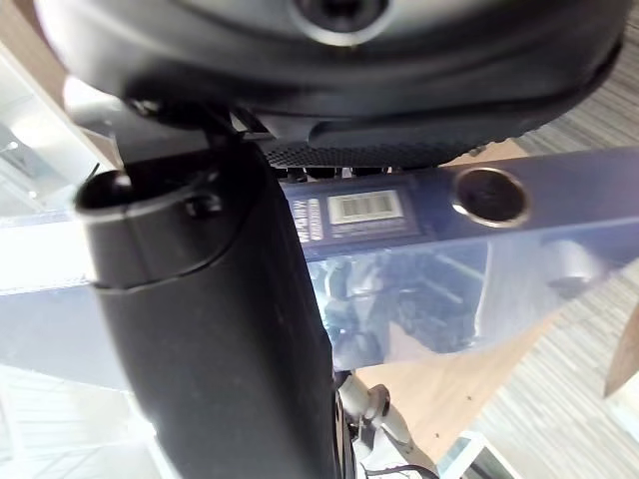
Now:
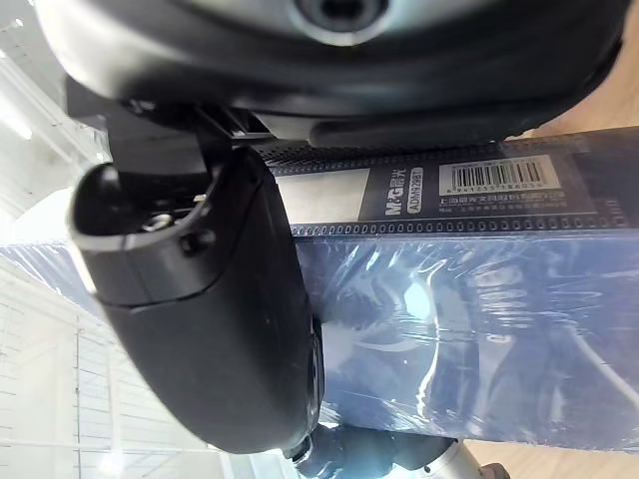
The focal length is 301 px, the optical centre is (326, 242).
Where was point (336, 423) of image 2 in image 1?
hidden
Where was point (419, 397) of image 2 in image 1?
hidden
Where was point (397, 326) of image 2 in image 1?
hidden
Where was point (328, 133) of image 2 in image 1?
on the gripper
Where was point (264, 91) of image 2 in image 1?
on the gripper
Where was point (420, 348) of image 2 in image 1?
hidden
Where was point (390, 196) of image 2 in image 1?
hidden
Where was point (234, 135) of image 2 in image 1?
on the gripper
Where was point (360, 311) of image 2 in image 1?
hidden
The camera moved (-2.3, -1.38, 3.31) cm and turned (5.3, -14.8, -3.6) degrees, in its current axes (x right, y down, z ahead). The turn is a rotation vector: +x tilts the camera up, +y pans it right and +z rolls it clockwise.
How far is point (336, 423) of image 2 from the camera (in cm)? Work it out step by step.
Match in image 1: hidden, so can't triangulate
Depth ≈ 19.3 cm
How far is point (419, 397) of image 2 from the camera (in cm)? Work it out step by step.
Match in image 1: hidden, so can't triangulate
Depth ≈ 14.5 cm
